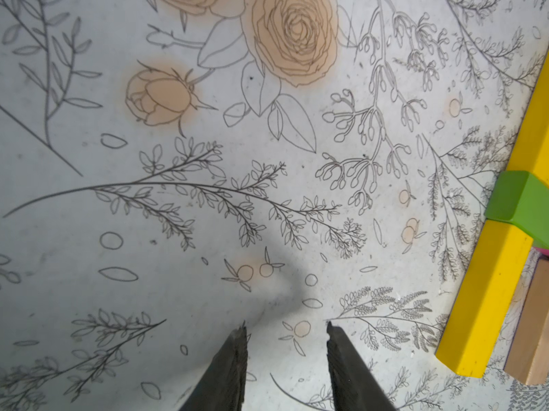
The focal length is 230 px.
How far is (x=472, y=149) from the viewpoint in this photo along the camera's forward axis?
0.434 ft

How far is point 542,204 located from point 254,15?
193mm

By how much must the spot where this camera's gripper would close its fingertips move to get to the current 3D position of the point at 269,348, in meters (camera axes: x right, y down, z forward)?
(-0.005, 0.010, 0.009)

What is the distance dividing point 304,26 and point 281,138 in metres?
0.041

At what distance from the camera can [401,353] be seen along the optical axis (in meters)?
0.135

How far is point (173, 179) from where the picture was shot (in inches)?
3.24

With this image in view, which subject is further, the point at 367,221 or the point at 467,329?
the point at 467,329

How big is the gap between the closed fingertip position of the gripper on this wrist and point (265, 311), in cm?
1.2

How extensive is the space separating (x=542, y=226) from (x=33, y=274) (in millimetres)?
253

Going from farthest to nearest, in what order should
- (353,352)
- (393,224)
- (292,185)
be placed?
(393,224) → (292,185) → (353,352)

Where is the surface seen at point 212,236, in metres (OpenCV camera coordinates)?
(-0.024, 0.011, 0.089)

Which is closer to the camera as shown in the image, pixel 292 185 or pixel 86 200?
pixel 86 200

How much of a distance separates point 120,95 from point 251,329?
9.5cm

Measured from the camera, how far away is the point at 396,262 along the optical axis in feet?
0.406

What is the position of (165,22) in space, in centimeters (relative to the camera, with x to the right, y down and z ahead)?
(-3.5, -5.5, 7.5)

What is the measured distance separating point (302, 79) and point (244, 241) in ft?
0.215

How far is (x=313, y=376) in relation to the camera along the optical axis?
0.379 ft

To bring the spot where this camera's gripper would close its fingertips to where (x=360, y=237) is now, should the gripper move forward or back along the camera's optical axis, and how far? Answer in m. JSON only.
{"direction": "forward", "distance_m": 0.018}

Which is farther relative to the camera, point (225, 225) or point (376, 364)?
point (376, 364)

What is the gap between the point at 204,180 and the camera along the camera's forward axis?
0.281 feet

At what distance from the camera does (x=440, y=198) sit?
0.129 meters

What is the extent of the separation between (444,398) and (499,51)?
0.211m

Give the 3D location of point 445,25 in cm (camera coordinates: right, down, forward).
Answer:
(8.5, -8.5, 11.3)

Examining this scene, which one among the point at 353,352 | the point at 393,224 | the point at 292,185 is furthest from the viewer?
the point at 393,224

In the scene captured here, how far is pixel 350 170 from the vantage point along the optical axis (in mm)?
106

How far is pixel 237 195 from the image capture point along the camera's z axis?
3.56 inches

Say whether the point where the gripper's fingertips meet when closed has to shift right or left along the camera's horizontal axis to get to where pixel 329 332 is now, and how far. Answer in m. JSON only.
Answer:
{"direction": "right", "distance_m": 0.018}
